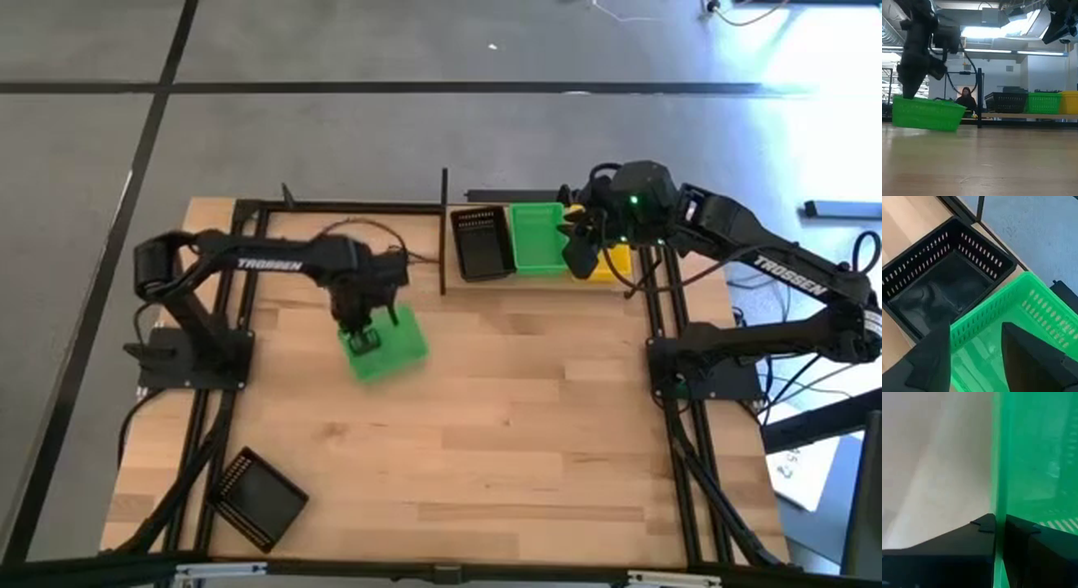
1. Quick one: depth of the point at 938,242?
36.7 cm.
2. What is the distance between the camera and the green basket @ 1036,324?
35.7 cm.
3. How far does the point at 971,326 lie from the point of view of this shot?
32.2 cm.
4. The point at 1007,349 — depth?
10.3 cm.
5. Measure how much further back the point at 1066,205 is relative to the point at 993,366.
128.5 cm.
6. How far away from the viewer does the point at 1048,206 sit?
160.0 cm.
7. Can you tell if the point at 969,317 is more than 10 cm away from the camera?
Yep.
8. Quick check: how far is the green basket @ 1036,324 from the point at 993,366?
8.0 cm.
